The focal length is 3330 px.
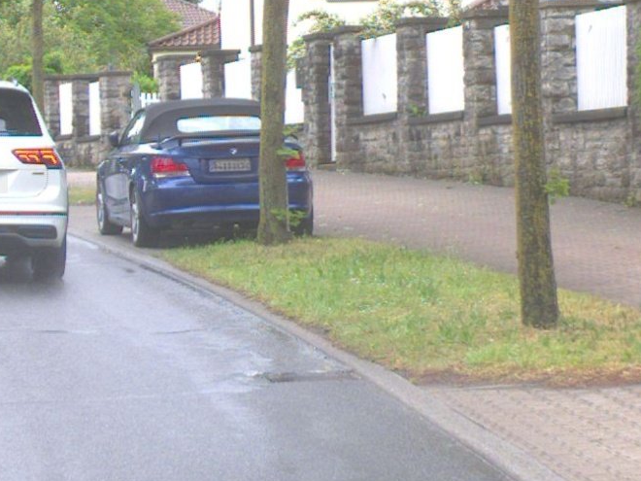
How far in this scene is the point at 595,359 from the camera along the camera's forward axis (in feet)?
56.1

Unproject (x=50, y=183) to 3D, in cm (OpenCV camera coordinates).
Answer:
(-211, -45, 2601)

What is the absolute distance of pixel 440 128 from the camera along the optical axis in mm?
43584

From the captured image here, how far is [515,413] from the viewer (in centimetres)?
1547

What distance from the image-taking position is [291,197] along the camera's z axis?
29.1 metres

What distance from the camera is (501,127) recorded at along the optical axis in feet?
133

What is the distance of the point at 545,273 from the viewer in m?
23.3

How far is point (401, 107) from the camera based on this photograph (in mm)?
45486

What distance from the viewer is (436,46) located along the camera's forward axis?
43.7m

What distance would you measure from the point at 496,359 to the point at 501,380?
628mm

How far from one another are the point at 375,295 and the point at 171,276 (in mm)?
4192

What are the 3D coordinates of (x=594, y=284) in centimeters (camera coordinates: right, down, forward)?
(180, 28, 2191)

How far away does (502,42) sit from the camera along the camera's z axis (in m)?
40.4

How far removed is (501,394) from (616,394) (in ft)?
2.07

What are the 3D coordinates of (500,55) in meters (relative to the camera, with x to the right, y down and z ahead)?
(2.19, -2.23, 40.56)

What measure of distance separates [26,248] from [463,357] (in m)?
8.54
